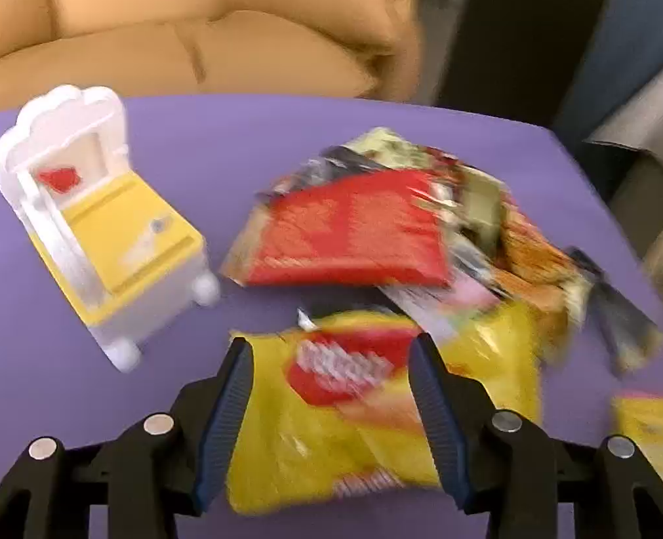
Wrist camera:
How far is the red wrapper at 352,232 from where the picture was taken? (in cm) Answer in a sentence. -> It's about 14.7 centimetres away.
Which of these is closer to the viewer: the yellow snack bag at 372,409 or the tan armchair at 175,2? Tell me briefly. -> Looks like the yellow snack bag.
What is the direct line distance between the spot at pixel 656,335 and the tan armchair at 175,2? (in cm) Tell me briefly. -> Approximately 76.2 centimetres.
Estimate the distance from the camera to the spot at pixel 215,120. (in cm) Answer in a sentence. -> It's roughly 23.0 centimetres from the lens.
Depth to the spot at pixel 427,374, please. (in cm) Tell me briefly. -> About 9.9 centimetres from the camera.
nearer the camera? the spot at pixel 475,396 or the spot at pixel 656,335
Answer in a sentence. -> The spot at pixel 475,396 is closer.
